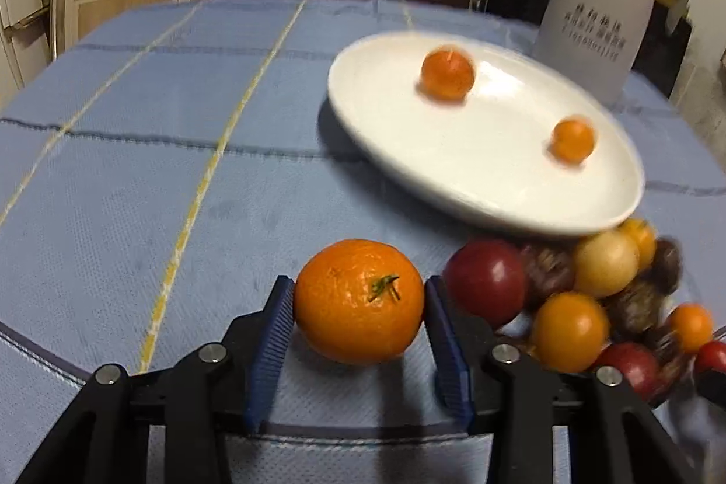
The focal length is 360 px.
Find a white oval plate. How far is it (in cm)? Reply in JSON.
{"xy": [478, 159], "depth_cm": 24.5}
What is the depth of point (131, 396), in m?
0.062
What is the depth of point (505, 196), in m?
0.217
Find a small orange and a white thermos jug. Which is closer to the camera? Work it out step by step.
Small orange: at (358, 293), depth ~ 10.6 cm
White thermos jug: at (594, 24), depth ~ 31.7 cm
Depths: 10.6 < 31.7
Answer: small orange
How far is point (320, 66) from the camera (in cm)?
33.1
